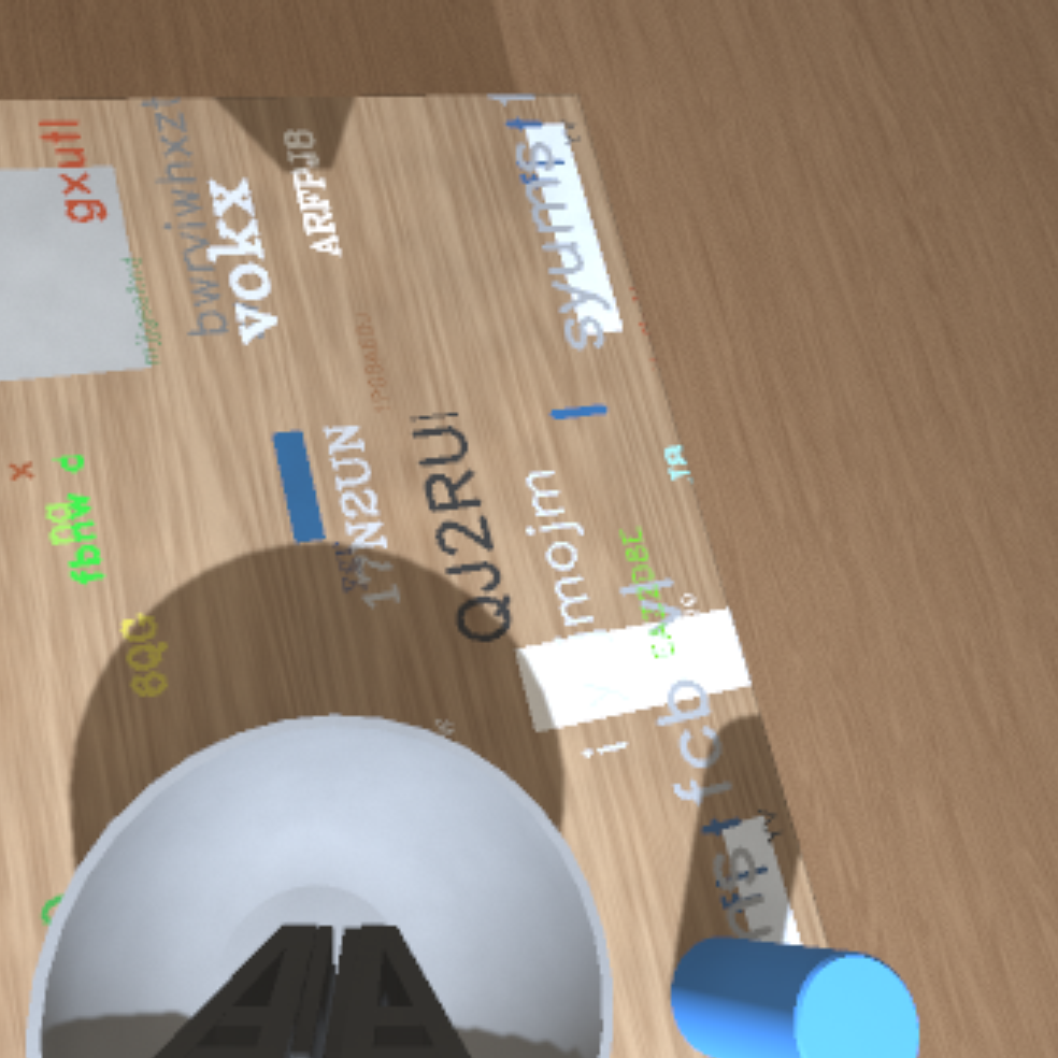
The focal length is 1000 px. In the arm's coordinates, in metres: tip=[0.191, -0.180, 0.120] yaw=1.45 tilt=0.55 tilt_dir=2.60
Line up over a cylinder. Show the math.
Cylinder: pixel (798, 1014)
Spot straight below the gripper: (237, 907)
Error right in the image ≈ 0.138 m
Error up in the image ≈ -0.025 m
Image right, in the arm's axes = (cos(yaw), sin(yaw)) = (cos(1.45), sin(1.45)) = (0.121, 0.993)
Image up, in the arm's axes = (-sin(yaw), cos(yaw)) = (-0.993, 0.121)
Move = error right × image right + error up × image up = 0.138 × (0.121, 0.993) + (-0.025) × (-0.993, 0.121) = (0.042, 0.134) m
Target = tip + move = (0.191, -0.180) + (0.042, 0.134) = (0.233, -0.046) m
Length of the move = √(0.042² + 0.134²) = 0.140 m
Lined up already (within 0.02 m)? 0.140 ≥ 0.02, so no
